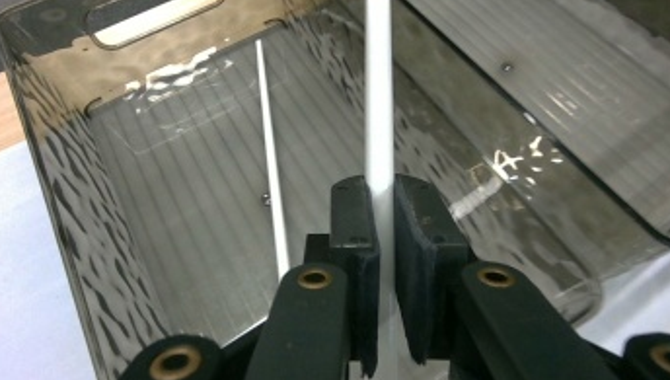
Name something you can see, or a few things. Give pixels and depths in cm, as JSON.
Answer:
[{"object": "white chopstick", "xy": [378, 65], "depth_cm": 9.6}]

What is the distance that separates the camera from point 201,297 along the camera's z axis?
0.218 m

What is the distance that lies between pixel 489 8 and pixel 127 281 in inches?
11.44

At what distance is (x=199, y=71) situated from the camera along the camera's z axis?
0.287m

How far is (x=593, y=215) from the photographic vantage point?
166mm

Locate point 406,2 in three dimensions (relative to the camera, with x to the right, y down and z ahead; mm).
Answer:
(35, -92, 205)

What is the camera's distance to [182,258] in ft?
0.750

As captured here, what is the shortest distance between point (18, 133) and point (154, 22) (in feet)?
0.428

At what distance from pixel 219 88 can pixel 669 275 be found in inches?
11.01

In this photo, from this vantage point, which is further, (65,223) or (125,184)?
(125,184)

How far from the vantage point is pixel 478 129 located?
7.98 inches

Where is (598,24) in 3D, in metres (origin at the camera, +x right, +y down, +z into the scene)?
(0.183, -0.115, 0.285)

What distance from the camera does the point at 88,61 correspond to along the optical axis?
258 millimetres

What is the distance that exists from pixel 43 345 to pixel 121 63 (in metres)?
0.168

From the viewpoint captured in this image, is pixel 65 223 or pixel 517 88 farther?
pixel 517 88

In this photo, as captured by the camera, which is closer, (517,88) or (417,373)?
(417,373)

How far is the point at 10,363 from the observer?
0.212m

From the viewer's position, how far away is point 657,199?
0.229 meters
